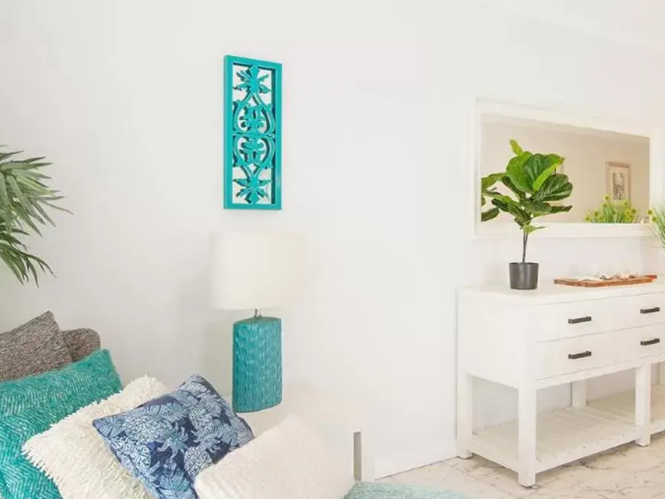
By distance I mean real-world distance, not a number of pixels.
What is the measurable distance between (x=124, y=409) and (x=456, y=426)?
2153 millimetres

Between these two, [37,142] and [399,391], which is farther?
[399,391]

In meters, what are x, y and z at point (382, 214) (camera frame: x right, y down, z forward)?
(0.26, -0.17, 3.33)

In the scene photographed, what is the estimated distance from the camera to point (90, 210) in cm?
268

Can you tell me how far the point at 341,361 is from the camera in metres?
3.23

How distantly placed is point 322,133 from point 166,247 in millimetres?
836

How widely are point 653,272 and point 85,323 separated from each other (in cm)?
348

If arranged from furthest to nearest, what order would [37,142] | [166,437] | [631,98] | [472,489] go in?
1. [631,98]
2. [472,489]
3. [37,142]
4. [166,437]

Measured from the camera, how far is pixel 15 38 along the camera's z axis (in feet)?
8.38

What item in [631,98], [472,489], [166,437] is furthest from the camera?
[631,98]

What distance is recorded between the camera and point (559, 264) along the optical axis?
4010 millimetres

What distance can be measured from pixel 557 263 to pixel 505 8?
149cm

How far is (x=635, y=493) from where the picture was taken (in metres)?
3.01

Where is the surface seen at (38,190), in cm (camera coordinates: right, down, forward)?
(-79, -17, 211)

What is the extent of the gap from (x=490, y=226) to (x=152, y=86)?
185 centimetres

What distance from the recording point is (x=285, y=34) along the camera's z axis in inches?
120

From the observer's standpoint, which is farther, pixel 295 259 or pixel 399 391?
pixel 399 391

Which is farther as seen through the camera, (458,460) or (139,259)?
(458,460)

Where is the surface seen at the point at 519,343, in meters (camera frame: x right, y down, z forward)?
(0.90, 0.45, 3.23)

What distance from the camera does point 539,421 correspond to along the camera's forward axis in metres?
3.80

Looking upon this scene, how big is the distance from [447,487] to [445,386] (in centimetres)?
52

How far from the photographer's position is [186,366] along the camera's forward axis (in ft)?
9.39

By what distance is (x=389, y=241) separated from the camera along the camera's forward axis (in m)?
3.35
